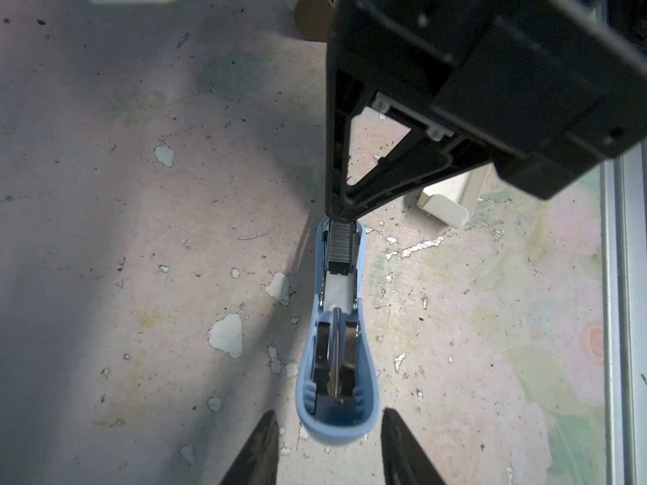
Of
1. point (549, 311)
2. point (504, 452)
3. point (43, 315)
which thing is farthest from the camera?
point (549, 311)

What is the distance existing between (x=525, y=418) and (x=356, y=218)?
6.25 inches

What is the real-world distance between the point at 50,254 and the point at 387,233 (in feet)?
0.59

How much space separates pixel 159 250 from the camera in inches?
5.75

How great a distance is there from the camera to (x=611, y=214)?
209 mm

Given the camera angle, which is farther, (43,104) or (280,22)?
(280,22)

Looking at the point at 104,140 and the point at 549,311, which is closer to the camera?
the point at 104,140

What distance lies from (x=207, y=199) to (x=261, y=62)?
0.09m

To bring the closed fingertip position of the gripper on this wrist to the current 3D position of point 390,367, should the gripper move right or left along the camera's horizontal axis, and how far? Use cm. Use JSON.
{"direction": "right", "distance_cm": 3.8}

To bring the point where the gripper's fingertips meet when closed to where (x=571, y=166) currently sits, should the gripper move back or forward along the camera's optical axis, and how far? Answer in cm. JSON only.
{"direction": "back", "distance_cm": 3.0}

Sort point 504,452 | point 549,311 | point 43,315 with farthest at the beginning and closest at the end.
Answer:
point 549,311 > point 504,452 > point 43,315

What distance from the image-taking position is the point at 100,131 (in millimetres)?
155

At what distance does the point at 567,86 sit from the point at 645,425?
257 millimetres

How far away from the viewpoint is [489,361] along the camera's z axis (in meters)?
0.16

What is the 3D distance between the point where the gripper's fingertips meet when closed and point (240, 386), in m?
0.07

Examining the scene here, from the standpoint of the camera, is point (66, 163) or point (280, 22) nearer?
point (66, 163)

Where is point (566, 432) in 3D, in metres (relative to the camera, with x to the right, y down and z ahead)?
(0.155, 0.113, 0.162)

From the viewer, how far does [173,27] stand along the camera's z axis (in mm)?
177

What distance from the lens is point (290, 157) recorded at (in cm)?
17.1

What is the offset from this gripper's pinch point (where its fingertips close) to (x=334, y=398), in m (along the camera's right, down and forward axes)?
(0.003, 0.001, 0.015)

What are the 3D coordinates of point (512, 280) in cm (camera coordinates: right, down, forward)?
(12.7, 2.4, 17.9)

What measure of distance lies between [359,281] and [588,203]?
7.88 inches

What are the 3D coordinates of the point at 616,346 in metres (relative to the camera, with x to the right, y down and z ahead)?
(0.206, 0.068, 0.182)

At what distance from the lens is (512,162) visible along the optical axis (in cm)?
6.4

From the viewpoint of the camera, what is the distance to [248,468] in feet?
0.21

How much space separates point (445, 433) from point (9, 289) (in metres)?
0.24

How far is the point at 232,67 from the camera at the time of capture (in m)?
0.18
